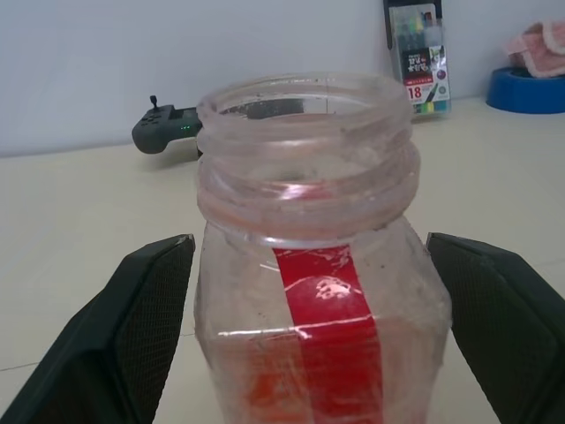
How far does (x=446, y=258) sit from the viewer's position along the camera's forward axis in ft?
0.29

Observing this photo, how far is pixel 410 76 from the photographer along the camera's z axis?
47.4 cm

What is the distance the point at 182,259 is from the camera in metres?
0.09

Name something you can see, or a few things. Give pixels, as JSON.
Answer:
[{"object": "bottle", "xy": [318, 291]}]

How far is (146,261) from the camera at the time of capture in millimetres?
74

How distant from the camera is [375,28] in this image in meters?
0.50

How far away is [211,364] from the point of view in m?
0.07

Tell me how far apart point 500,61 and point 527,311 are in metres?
0.62

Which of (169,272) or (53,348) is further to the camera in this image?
(169,272)

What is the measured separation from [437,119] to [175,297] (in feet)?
1.68

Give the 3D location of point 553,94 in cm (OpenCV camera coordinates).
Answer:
(36.9, -16.6, 47.2)

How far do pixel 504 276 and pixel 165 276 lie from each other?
7.1 centimetres

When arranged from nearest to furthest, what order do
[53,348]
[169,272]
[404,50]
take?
[53,348]
[169,272]
[404,50]

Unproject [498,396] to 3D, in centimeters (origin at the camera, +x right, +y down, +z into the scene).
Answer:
(4.3, 3.7, 7.0)

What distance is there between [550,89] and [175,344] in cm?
58.7

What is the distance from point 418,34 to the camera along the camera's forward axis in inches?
18.65

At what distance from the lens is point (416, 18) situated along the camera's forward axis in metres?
0.47

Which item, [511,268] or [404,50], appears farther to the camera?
[404,50]
